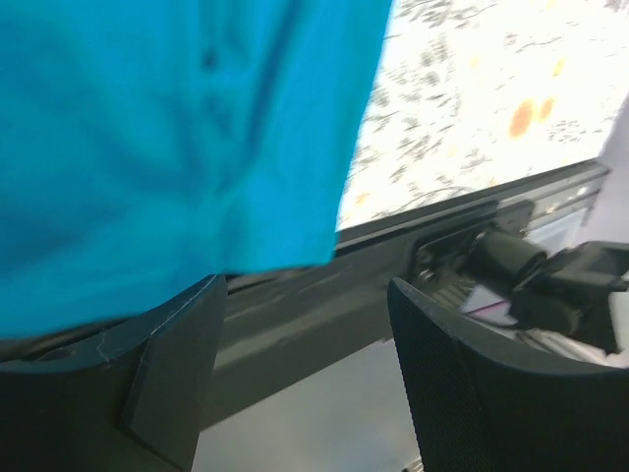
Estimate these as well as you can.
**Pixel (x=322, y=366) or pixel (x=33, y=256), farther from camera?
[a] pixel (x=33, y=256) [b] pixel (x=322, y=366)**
b

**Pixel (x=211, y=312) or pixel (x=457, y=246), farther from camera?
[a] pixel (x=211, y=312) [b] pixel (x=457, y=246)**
b

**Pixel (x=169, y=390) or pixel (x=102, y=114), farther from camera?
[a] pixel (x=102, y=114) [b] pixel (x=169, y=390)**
a

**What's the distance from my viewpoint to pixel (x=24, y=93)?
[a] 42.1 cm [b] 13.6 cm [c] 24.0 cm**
b

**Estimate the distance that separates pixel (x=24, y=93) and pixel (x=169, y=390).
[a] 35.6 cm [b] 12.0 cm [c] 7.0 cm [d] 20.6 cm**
b

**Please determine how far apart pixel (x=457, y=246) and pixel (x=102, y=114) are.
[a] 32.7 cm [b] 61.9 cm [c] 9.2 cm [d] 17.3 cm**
a

